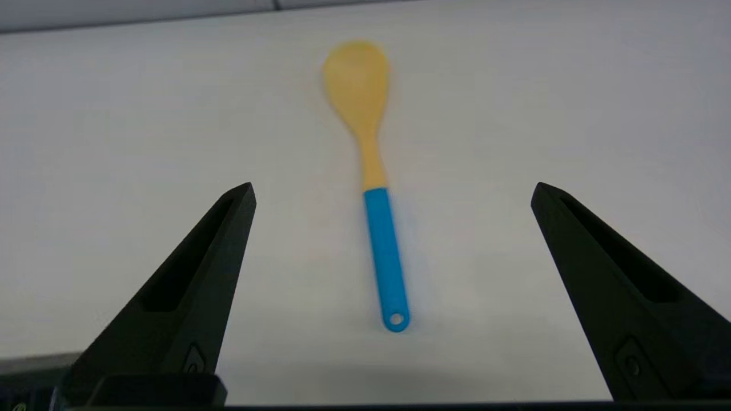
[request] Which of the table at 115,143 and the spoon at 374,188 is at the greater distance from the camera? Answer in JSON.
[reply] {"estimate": "table"}
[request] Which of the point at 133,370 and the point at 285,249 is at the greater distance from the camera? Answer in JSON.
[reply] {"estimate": "point at 285,249"}
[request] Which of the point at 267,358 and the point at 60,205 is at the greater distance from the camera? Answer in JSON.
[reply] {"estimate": "point at 60,205"}
